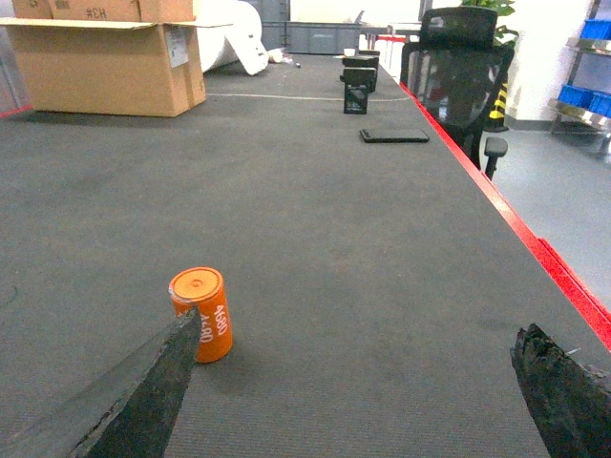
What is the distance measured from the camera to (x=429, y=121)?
3.809ft

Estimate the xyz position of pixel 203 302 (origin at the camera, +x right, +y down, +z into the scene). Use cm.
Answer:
(-9.0, 5.5, 32.0)

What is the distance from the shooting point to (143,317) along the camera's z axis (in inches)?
16.23

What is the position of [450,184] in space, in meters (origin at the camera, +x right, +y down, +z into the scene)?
(0.271, -0.105, 0.754)

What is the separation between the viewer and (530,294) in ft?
1.503

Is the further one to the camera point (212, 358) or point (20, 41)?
point (20, 41)

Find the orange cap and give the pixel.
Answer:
(202,313)

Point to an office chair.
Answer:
(458, 68)

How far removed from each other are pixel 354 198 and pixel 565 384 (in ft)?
2.010

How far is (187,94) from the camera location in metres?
1.211

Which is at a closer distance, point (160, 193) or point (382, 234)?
point (382, 234)

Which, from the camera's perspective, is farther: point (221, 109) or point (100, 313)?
point (221, 109)

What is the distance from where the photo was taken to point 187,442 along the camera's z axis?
0.973ft

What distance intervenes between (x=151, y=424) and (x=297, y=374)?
0.951 ft

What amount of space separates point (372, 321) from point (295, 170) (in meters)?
0.460

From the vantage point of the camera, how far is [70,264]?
1.613 feet

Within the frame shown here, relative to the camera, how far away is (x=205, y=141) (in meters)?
0.953

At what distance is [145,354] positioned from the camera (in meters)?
0.081

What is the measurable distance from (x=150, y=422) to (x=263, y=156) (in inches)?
32.67
